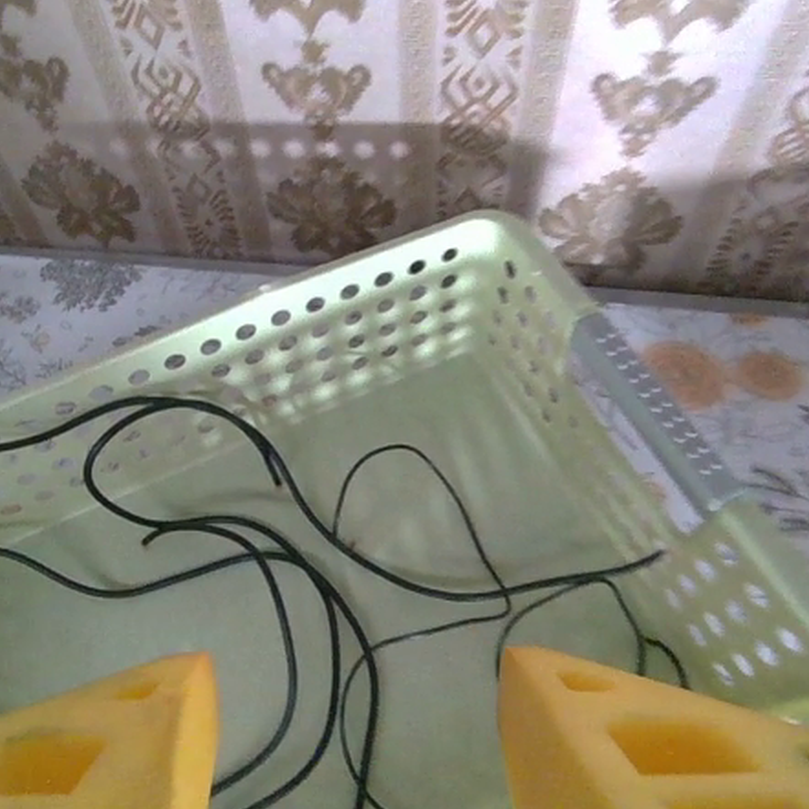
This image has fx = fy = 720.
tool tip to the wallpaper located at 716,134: 12.1 in
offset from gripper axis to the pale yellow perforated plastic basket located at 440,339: 1.7 in right / 1.5 in down
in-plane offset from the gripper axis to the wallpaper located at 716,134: 6.3 in right / 2.0 in up
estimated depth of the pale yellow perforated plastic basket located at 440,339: 13.3 in
